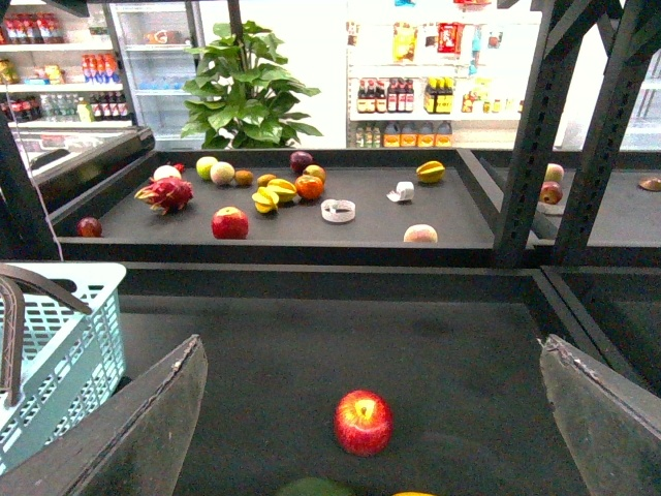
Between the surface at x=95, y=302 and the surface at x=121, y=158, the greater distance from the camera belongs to the surface at x=121, y=158.
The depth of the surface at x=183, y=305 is 32.7 inches.
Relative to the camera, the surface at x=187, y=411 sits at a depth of 3.5 inches.
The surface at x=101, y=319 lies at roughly 22.6 inches from the camera.
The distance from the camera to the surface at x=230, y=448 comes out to 22.1 inches.
